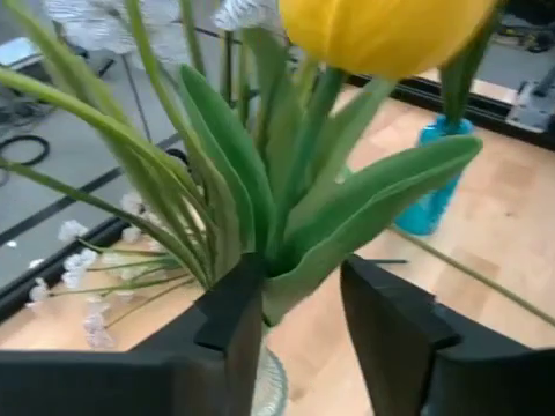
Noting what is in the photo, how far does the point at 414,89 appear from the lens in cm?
70.0

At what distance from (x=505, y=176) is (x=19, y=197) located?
77.09 inches

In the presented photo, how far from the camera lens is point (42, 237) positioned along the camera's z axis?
155.6 cm

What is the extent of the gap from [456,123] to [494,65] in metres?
2.990

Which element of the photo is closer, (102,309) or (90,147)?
(102,309)

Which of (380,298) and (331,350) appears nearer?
(380,298)

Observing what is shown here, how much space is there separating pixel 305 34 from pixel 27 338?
376 mm

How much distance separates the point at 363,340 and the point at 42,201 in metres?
1.986

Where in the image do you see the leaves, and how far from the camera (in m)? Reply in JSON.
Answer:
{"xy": [355, 225], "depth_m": 0.100}

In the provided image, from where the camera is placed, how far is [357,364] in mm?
332

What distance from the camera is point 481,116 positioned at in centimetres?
64.8

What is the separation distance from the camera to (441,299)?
0.386 meters

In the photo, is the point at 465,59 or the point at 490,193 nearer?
the point at 465,59

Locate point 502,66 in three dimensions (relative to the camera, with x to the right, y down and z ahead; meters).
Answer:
(1.659, -1.045, 2.813)

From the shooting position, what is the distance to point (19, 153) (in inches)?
77.89

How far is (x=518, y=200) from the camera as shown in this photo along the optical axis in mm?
509

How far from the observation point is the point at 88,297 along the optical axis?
365 millimetres

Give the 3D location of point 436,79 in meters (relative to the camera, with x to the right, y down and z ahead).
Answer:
(0.301, -0.245, 0.722)
